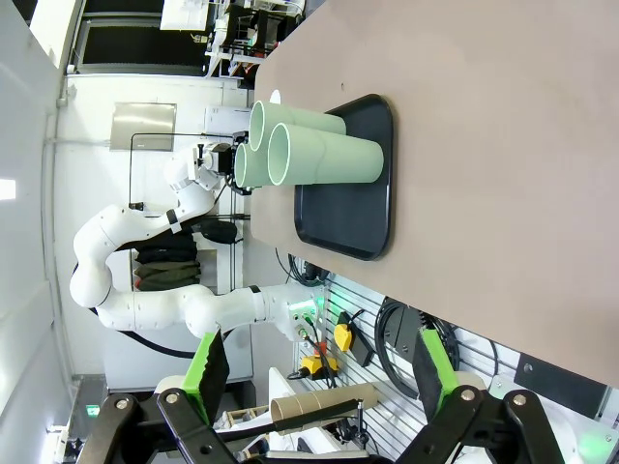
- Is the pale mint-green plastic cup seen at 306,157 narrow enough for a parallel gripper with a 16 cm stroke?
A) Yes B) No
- A
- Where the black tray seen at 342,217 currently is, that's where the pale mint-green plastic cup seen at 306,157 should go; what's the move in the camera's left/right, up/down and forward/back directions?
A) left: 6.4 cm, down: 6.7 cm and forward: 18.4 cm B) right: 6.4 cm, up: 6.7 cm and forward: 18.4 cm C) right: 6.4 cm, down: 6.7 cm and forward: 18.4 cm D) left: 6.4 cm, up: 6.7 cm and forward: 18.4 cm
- C
